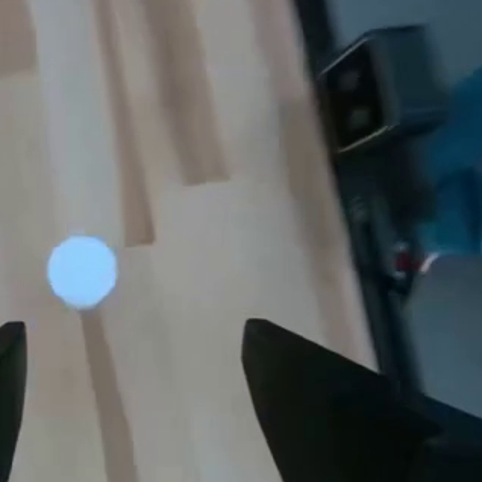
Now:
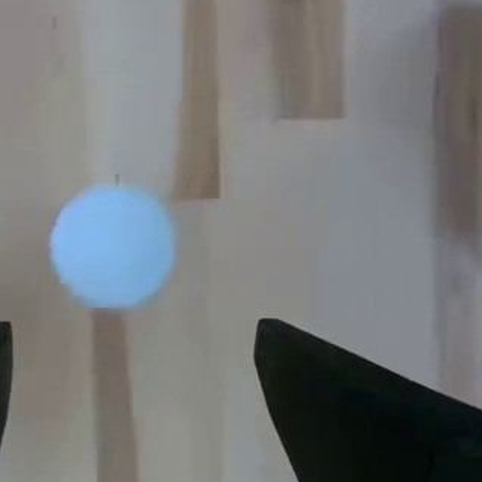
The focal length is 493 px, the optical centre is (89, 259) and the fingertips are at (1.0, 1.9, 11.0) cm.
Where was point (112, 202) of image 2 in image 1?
[81, 243]
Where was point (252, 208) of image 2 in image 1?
[178, 246]
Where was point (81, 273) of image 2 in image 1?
[67, 287]
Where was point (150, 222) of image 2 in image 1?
[106, 254]
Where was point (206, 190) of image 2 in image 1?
[146, 237]
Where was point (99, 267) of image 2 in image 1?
[77, 282]
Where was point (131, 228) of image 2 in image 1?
[91, 258]
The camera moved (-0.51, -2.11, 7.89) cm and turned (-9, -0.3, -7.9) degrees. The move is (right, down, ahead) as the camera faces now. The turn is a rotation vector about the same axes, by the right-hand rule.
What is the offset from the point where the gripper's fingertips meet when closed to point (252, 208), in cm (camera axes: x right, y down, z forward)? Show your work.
In image 1: (178, 246)
Lens distortion: small
Corrected for the turn = (178, 246) rotated by (9, 0.3, 7.9) degrees = (188, 181)
Disparity in x = 188 - 252 = -64 px
Pixels from centre = 188 - 89 = 99 px
Depth = (focal length × move right - pixels from centre × move ahead) / disparity = (493 × (-0.51) - 99 × 7.89) / (-64) = (-251.43 - 781.11) / (-64) = -1032.54 / (-64) = 16.1 cm
Right of the camera = (x - centre x) × depth / focal length = (252 - 89) × 16.1 / 493 = 5.3 cm
Down from the camera = (y - centre y) × depth / focal length = (208 - 259) × 16.1 / 493 = -1.7 cm
From the fingertips = (right, down, depth) - fingertips = (5.3, -1.7, 16.1) - (1.0, 1.9, 11.0) = (4.3, -3.6, 5.1) cm
Between the fingers? no
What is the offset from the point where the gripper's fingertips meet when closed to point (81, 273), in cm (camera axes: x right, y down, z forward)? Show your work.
In image 1: (67, 287)
Lens distortion: small
Corrected for the turn = (67, 287) rotated by (9, 0.3, 7.9) degrees = (71, 206)
Disparity in y = 206 - 273 = -67 px
Pixels from centre = 206 - 259 = -53 px
Depth = (focal length × move down - pixels from centre × move ahead) / disparity = (493 × (-2.11) - (-53) × 7.89) / (-67) = (-1040.23 - (-418.17)) / (-67) = -622.06 / (-67) = 9.3 cm
Right of the camera = (x - centre x) × depth / focal length = (81 - 89) × 9.3 / 493 = -0.2 cm
Down from the camera = (y - centre y) × depth / focal length = (273 - 259) × 9.3 / 493 = 0.3 cm
From the fingertips = (right, down, depth) - fingertips = (-0.2, 0.3, 9.3) - (1.0, 1.9, 11.0) = (-1.2, -1.6, -1.7) cm
Between the fingers? no
